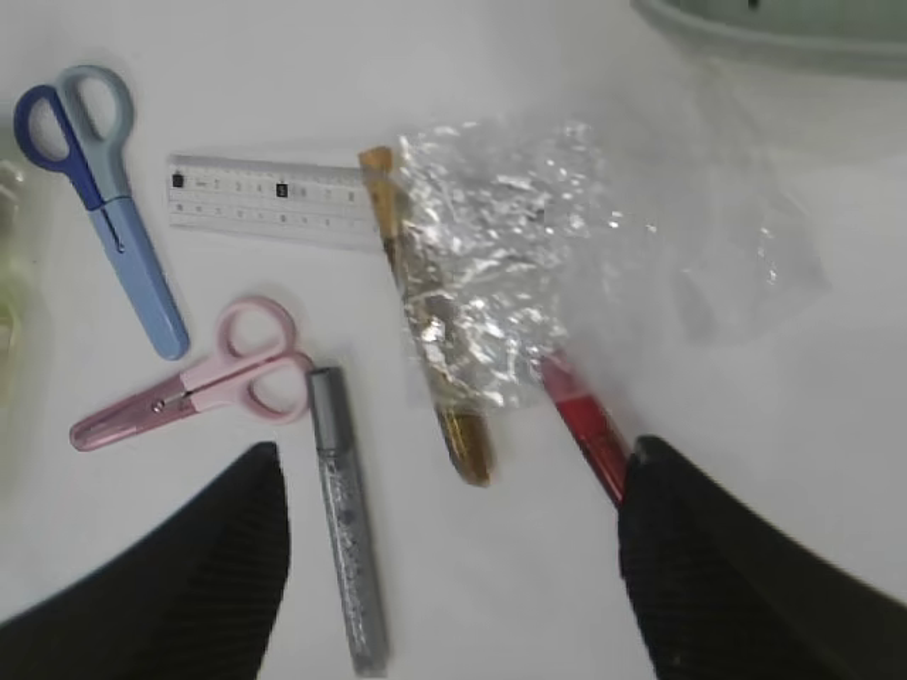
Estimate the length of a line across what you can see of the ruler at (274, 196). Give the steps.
Actual span ≈ 2.9 cm
Edge pixels: (271, 236), (278, 163)
Span in pixels = √((278 − 271)² + (236 − 163)²) = 73 px
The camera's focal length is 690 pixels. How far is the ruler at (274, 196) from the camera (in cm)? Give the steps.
Depth = focal length × actual span ÷ span in pixels = 690 × 2.9 ÷ 73 = 27.4 cm
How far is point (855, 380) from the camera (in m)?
0.230
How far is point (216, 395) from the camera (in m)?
0.295
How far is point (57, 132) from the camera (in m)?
0.296
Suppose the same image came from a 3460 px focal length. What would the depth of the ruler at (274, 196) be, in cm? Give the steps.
Depth = focal length × actual span ÷ span in pixels = 3460 × 2.9 ÷ 73 = 137.5 cm
